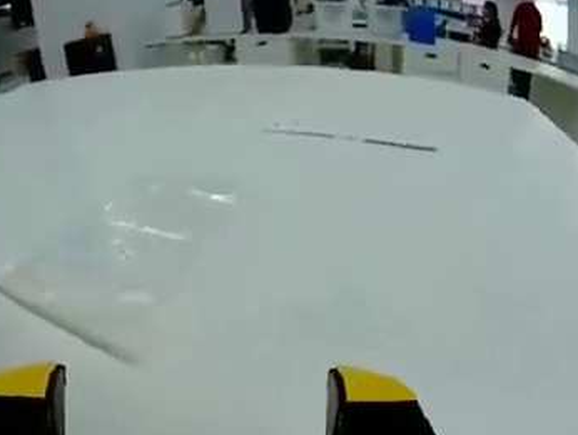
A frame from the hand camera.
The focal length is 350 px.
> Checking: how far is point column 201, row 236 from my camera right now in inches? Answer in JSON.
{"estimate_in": 13.3}
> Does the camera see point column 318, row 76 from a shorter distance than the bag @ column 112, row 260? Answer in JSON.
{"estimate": false}
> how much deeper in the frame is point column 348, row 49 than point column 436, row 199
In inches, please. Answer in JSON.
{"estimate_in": 137.9}
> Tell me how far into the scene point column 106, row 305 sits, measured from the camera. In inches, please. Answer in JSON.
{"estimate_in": 10.0}
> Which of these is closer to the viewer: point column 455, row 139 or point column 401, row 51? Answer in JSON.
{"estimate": "point column 455, row 139"}
